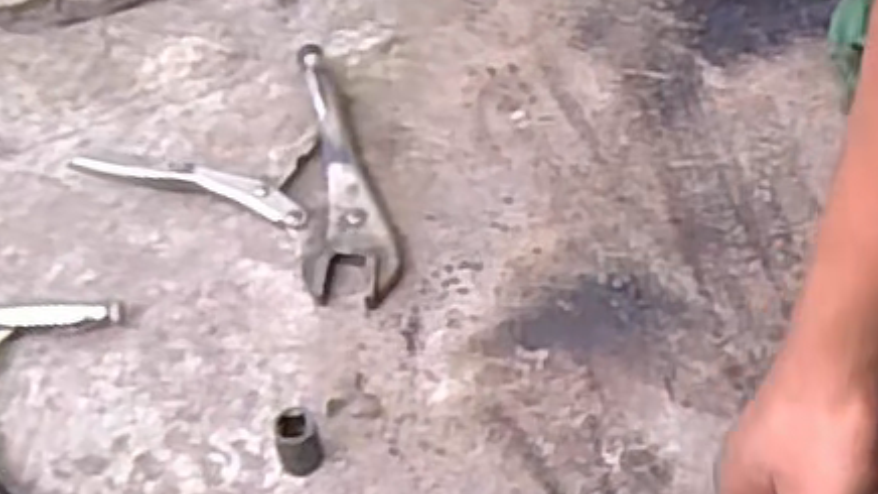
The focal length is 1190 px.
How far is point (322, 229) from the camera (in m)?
0.749
